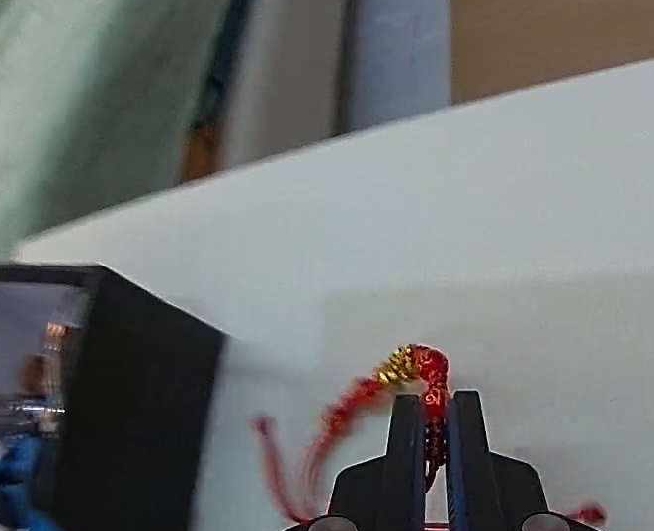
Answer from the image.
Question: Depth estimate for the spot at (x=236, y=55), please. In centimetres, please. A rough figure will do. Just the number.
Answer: 55

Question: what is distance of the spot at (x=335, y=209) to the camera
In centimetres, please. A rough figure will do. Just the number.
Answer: 20

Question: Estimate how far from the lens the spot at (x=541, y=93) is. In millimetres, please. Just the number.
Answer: 178

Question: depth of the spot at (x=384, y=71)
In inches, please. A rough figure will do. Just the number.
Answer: 33

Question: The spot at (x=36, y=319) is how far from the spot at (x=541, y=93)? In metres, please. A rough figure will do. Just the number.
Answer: 0.22

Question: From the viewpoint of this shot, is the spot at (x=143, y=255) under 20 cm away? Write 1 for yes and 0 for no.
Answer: 0

